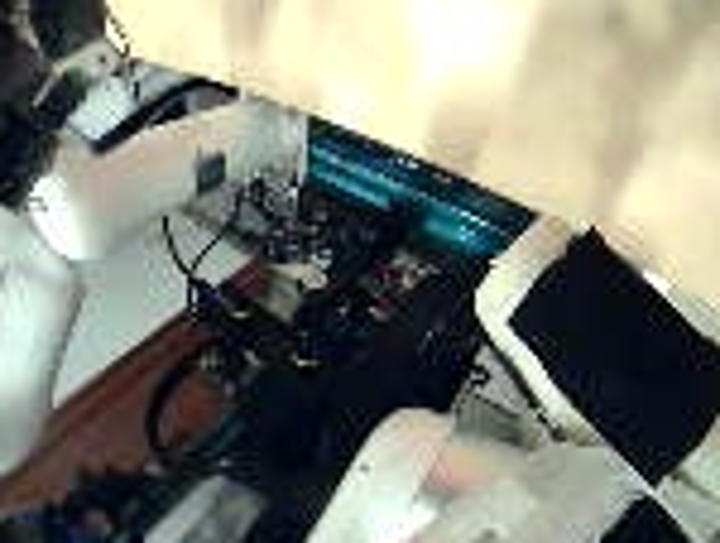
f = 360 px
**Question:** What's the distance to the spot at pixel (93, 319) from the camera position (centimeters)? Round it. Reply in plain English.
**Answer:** The spot at pixel (93, 319) sits 155 centimeters from the camera.

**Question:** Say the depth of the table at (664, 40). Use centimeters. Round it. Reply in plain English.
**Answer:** Along the camera's viewing axis, the table at (664, 40) is 17 centimeters out.

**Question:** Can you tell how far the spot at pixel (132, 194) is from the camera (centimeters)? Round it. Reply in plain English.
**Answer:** The camera sees the spot at pixel (132, 194) at a depth of 31 centimeters.

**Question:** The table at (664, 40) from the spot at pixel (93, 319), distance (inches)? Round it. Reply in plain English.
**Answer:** The straight-line distance between the table at (664, 40) and the spot at pixel (93, 319) is 83 inches.

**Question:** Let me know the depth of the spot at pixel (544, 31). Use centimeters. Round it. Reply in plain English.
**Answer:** In this image, the depth of the spot at pixel (544, 31) is roughly 22 centimeters.

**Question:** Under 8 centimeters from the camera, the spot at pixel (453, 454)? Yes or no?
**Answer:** no

